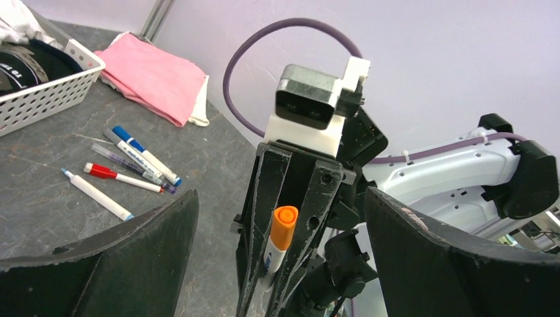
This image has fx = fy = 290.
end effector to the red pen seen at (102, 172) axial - 0.163 m
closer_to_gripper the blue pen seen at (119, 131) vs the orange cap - the orange cap
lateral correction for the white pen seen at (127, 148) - 0.254 m to the left
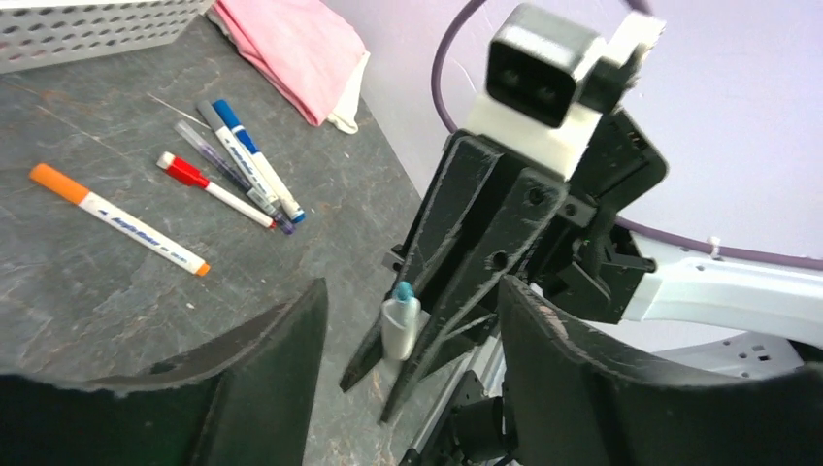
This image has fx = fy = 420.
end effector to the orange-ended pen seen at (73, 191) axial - 0.115 m
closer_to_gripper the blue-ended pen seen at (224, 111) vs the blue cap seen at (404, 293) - the blue cap
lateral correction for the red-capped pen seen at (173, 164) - 0.196 m to the left
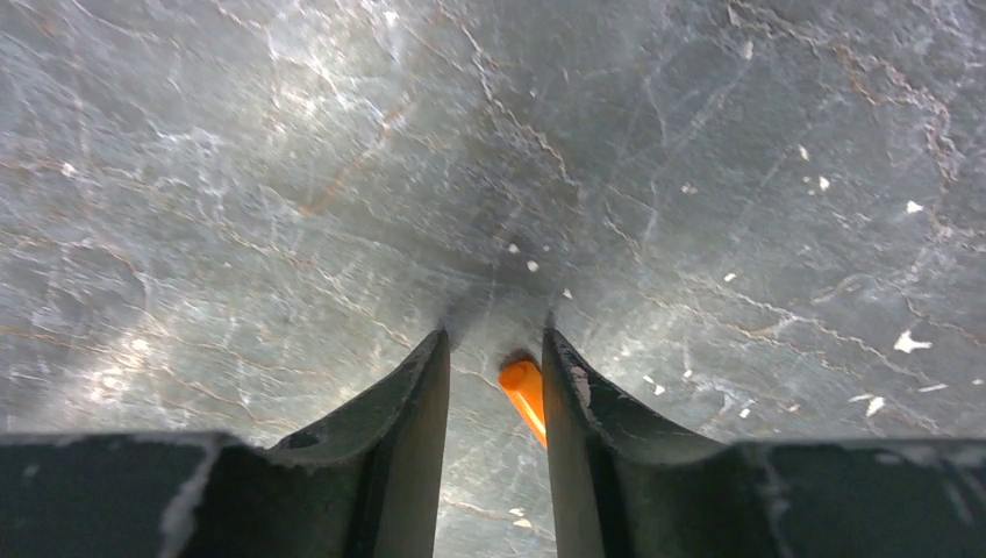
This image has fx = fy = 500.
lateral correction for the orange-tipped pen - 0.009 m to the right
